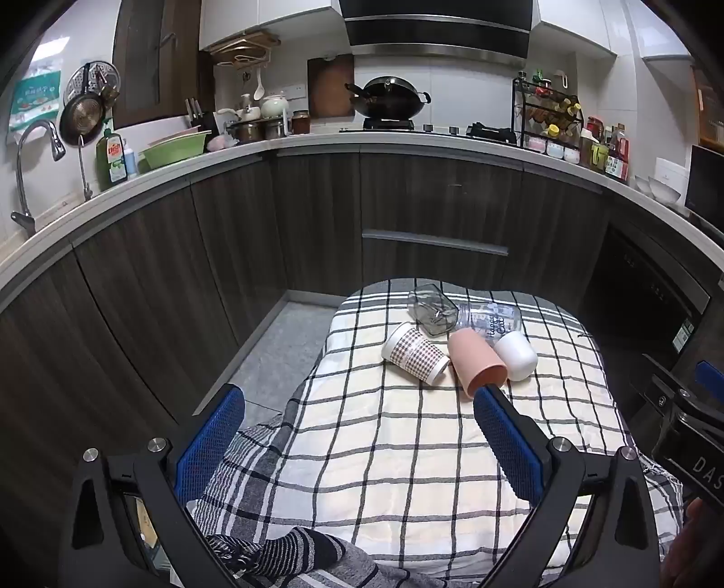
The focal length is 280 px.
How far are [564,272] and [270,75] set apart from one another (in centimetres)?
184.8

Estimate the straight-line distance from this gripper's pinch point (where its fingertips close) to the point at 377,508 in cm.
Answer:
24.2

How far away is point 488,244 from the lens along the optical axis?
96.2cm

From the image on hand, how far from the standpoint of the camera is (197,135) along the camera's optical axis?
33.01 inches

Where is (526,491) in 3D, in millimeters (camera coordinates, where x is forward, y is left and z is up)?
(56, -49, -54)

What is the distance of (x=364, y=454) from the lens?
1.068 ft

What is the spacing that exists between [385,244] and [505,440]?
1.055 m

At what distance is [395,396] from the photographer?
401 millimetres

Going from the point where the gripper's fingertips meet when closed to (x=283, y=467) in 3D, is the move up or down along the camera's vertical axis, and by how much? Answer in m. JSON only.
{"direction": "down", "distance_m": 0.151}

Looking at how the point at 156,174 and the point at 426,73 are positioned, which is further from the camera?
the point at 426,73

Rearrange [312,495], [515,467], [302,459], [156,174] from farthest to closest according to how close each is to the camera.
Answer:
[156,174], [302,459], [312,495], [515,467]

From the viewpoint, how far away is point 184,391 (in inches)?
28.70

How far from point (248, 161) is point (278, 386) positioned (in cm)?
85.5

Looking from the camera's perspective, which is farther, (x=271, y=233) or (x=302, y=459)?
(x=271, y=233)

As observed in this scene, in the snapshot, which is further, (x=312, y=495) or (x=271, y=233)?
(x=271, y=233)

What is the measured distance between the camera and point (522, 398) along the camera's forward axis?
0.380 m

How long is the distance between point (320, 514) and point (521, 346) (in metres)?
0.380

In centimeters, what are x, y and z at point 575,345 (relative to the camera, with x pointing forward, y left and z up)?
(45.8, -46.3, -8.3)

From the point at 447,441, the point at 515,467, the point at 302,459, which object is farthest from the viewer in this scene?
the point at 447,441

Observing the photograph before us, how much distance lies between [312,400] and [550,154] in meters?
1.324

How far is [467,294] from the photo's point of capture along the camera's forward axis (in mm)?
618

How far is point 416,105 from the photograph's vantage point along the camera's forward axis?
0.921 metres

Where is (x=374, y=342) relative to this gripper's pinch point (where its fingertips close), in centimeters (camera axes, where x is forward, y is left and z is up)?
(37.1, -2.9, -2.9)

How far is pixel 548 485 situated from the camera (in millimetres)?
49

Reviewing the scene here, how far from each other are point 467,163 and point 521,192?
0.221 m

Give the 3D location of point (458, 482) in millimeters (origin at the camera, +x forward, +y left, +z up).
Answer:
(283, -125, -220)

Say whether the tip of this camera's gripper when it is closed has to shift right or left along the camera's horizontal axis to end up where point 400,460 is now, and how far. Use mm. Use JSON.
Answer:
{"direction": "right", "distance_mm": 54}
